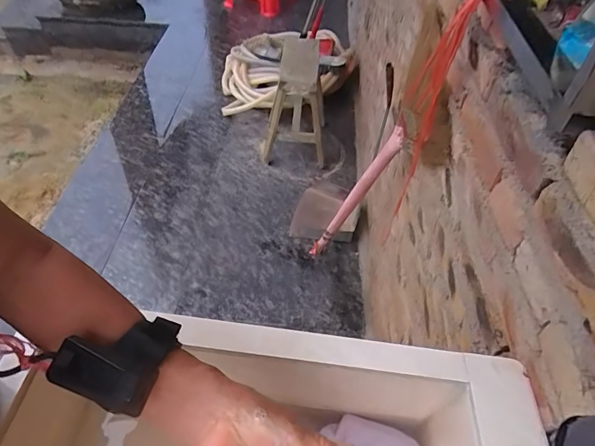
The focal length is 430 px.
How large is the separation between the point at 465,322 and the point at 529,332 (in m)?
0.173

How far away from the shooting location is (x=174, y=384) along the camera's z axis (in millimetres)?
311

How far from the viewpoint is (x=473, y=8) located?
2.044 ft

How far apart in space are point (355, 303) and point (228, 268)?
1.316ft

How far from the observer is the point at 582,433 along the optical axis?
0.230 metres

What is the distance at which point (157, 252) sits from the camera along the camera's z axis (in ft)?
4.436

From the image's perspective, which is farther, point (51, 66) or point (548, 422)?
point (51, 66)

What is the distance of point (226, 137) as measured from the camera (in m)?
1.560

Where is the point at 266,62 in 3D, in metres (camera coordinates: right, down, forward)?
(-0.110, -0.563, 1.484)

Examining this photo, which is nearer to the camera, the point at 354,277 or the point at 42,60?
the point at 354,277

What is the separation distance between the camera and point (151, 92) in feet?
6.168

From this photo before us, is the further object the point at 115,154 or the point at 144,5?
the point at 144,5

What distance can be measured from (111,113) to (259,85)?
0.853m

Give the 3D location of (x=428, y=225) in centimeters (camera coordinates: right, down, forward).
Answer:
(25.2, 0.5, 83.9)

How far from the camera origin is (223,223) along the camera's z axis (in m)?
1.394

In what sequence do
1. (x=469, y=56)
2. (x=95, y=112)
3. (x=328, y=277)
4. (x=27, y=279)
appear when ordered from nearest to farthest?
(x=27, y=279), (x=469, y=56), (x=328, y=277), (x=95, y=112)

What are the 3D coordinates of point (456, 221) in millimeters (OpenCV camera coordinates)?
(257, -3, 706)

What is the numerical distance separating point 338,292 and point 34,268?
1048mm

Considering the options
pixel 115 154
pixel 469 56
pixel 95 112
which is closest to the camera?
pixel 469 56

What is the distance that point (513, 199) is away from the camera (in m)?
0.544

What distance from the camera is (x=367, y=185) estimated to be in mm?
1072

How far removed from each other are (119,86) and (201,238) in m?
1.077

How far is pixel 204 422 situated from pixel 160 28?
2.021m
